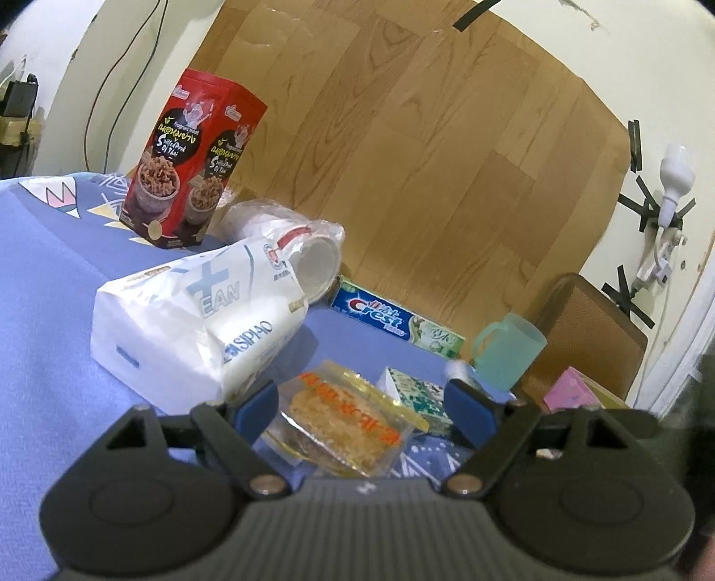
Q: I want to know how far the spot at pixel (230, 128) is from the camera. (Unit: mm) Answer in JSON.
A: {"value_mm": 282}
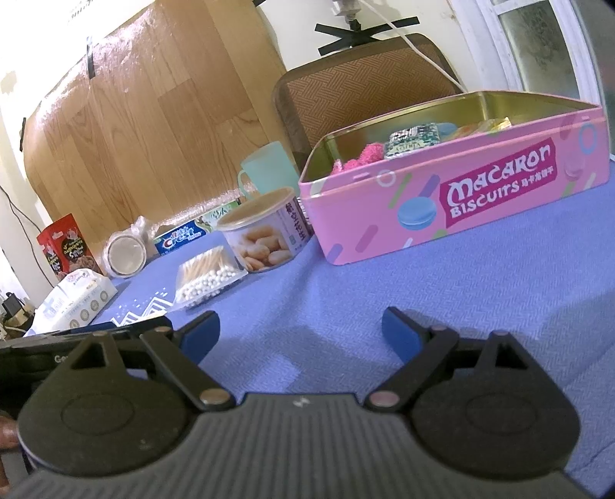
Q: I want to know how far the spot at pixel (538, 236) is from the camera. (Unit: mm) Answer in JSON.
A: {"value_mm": 142}
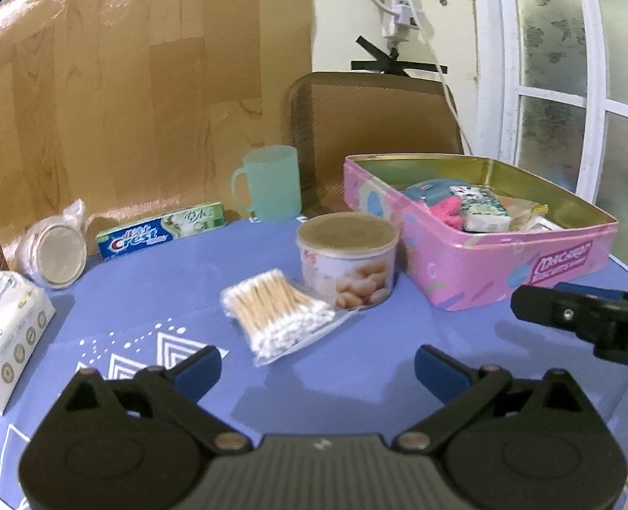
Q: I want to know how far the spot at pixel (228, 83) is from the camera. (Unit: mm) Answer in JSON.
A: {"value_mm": 418}
